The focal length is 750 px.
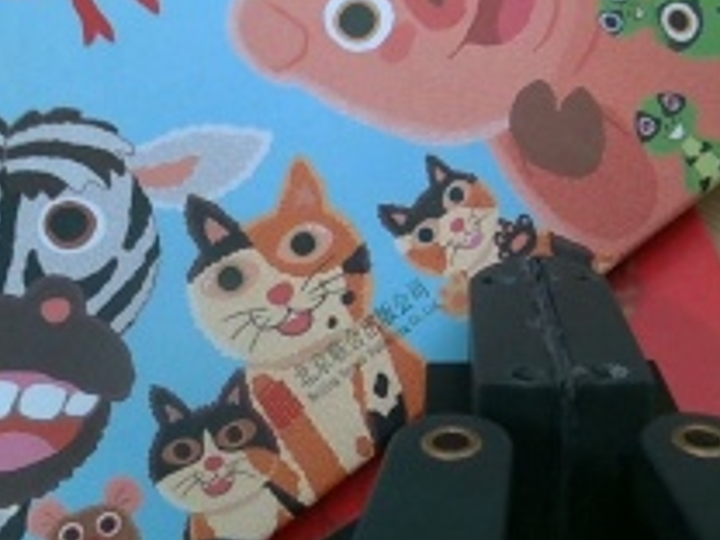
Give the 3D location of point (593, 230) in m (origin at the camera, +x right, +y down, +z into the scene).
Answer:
(0.036, -0.006, 0.112)

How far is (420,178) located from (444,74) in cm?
1.6

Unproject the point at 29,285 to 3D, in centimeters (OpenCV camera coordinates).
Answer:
(-4.6, 0.2, 11.3)

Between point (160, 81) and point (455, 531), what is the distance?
82 mm

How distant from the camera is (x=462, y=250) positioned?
0.105 meters

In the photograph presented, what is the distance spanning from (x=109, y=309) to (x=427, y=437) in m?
0.060

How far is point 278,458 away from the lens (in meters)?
0.108

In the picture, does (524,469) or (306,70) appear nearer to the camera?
(524,469)

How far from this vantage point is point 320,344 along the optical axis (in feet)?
0.363

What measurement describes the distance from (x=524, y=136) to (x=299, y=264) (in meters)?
0.039

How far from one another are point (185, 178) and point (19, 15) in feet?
0.106

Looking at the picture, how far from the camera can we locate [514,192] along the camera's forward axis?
0.368 ft

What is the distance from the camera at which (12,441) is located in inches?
4.35

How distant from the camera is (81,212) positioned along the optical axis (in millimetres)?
113

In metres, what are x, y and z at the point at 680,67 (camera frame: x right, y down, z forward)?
(0.050, -0.032, 0.112)

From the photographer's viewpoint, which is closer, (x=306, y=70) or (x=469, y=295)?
(x=469, y=295)

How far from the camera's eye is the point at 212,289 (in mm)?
112

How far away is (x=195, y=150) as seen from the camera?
11.3cm

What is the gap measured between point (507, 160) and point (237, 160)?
0.040 metres

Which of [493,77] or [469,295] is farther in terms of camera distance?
[493,77]

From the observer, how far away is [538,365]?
0.074m
